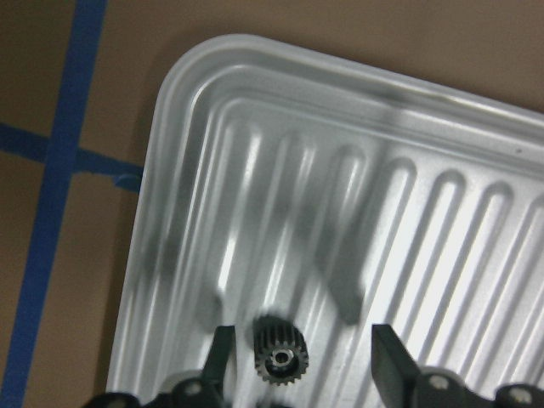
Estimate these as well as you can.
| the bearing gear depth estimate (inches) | 6.1 |
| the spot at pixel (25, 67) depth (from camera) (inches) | 5.3 |
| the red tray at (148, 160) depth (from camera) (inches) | No red tray in this image |
